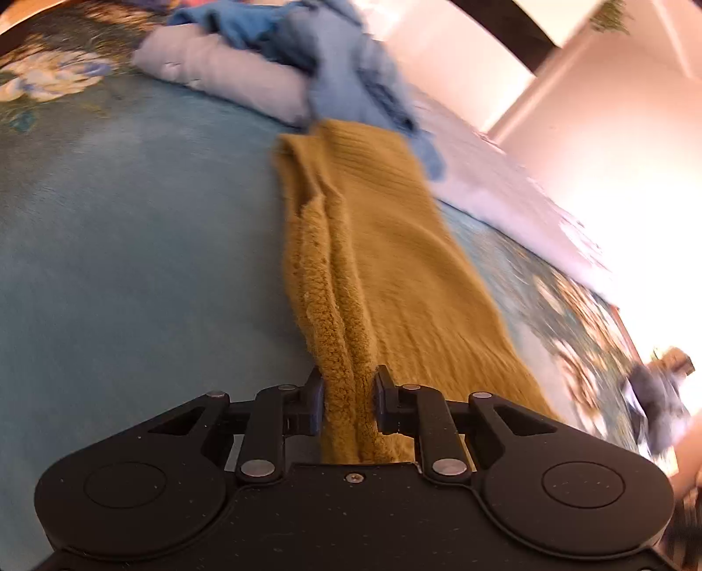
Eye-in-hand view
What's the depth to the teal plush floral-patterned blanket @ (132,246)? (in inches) The teal plush floral-patterned blanket @ (132,246) sits about 6.5 in away.
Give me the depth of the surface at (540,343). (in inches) Somewhere near 14.9 in.
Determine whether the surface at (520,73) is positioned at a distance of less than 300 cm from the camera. Yep.
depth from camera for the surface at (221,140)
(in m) The depth is 0.287 m.
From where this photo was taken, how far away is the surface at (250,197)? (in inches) Roughly 10.1 in from the viewpoint.
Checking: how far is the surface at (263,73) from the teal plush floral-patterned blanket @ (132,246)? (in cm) I'd say 28.8 cm.
